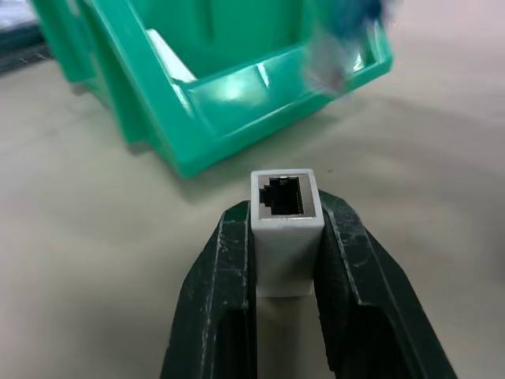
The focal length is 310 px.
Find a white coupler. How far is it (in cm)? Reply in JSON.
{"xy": [285, 224], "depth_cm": 7.5}
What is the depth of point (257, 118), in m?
0.127
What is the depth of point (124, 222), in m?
0.124
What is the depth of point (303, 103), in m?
0.139
